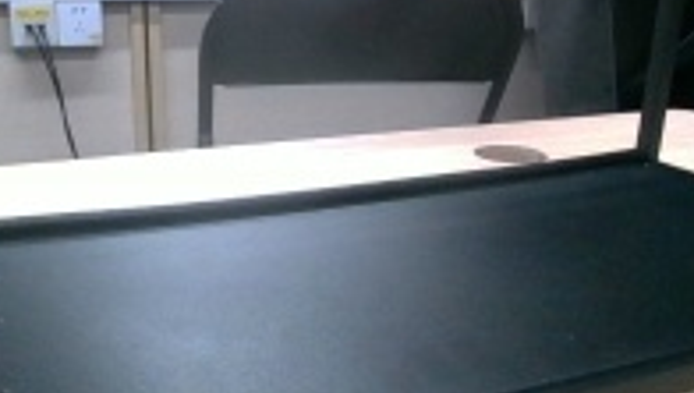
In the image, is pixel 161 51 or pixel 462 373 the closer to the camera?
pixel 462 373

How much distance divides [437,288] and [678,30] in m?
0.362

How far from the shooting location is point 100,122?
153.0cm

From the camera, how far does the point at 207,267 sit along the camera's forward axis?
36.2 centimetres

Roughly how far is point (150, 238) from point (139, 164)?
175 mm

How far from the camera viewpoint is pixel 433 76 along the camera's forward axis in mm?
1183

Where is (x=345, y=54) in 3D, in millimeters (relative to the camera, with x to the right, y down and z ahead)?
(-5, -203, 1109)

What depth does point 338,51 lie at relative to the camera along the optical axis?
110.3cm

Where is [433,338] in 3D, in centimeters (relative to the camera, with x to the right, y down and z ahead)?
(3.3, 5.5, 30.5)

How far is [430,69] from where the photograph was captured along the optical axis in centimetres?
116.8

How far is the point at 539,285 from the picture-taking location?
362mm

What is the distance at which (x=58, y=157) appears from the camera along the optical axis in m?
1.512

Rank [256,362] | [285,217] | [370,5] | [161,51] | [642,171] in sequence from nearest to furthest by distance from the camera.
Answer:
[256,362]
[285,217]
[642,171]
[370,5]
[161,51]

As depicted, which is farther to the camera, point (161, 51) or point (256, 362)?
point (161, 51)

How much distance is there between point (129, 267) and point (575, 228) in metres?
0.244

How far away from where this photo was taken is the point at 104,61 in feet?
4.912

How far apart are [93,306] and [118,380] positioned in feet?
0.207

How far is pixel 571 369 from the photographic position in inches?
11.53

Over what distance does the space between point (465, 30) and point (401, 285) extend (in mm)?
846

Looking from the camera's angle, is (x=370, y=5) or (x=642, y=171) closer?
(x=642, y=171)

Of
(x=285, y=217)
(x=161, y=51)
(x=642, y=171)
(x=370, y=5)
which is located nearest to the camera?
(x=285, y=217)

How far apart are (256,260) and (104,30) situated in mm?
1245

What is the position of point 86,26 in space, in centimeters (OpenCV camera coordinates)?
(-50.7, -33.1, 145.7)
